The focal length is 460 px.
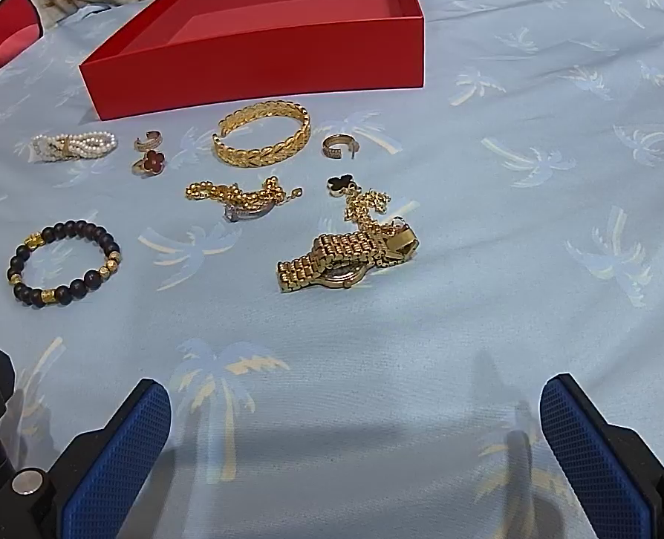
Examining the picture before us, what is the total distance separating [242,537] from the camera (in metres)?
0.113

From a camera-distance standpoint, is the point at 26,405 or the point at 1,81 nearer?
the point at 26,405

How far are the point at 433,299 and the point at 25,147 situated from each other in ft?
1.095

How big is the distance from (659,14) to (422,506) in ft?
1.890

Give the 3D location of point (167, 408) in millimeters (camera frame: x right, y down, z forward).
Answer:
(-44, 37, 114)

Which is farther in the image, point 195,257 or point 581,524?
point 195,257

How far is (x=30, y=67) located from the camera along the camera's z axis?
17.59 inches

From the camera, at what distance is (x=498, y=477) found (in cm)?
11.6

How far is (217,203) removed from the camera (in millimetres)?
218

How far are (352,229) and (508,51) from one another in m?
0.235

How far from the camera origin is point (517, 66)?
0.294 meters

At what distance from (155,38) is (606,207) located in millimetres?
404

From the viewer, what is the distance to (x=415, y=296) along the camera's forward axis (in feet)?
0.542

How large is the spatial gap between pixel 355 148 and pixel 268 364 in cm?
13.0

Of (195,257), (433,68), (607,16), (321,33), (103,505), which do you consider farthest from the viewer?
(607,16)

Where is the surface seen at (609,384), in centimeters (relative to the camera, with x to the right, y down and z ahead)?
(9.1, 3.9, 12.9)

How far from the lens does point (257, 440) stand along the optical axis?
13.3cm

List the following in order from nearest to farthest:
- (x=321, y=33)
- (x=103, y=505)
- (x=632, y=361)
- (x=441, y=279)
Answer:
(x=103, y=505), (x=632, y=361), (x=441, y=279), (x=321, y=33)

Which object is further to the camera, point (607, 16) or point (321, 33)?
point (607, 16)

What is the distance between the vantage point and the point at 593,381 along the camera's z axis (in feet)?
0.429

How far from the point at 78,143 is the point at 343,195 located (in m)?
0.191

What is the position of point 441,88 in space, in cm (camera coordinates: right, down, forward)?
(7.0, -11.8, 27.7)

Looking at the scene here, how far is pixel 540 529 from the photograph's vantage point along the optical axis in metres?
0.103
